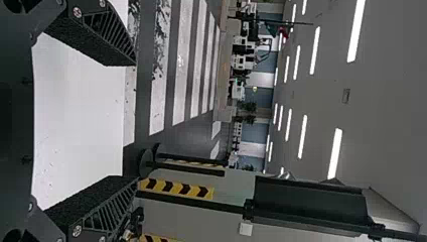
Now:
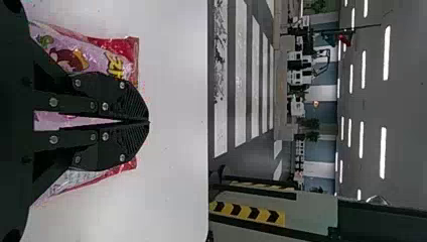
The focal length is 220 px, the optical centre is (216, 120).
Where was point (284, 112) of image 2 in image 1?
[225, 94]
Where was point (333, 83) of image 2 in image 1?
[272, 71]
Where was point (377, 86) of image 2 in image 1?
[305, 79]
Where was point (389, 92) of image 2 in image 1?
[313, 86]
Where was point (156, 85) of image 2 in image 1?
[56, 59]
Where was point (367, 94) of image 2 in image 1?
[296, 85]
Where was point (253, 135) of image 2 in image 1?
[192, 115]
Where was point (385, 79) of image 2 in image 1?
[311, 73]
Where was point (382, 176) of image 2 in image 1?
[299, 157]
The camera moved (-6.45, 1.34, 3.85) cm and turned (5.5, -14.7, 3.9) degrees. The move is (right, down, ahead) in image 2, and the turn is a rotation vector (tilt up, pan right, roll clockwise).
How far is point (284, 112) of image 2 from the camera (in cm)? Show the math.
Same point in image 1: (225, 94)
Lens distortion: small
Corrected for the turn = (225, 94) rotated by (-5.5, 14.7, -3.9) degrees = (282, 112)
Shift in x = 282 - 284 = -2 px, too small to triangulate
Estimated depth ≈ 689.4 cm
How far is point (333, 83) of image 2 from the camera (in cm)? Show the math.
Same point in image 1: (272, 71)
Lens distortion: small
Corrected for the turn = (272, 71) rotated by (-5.5, 14.7, -3.9) degrees = (333, 83)
Shift in x = 333 - 333 = 0 px, too small to triangulate
Estimated depth ≈ 1373.5 cm
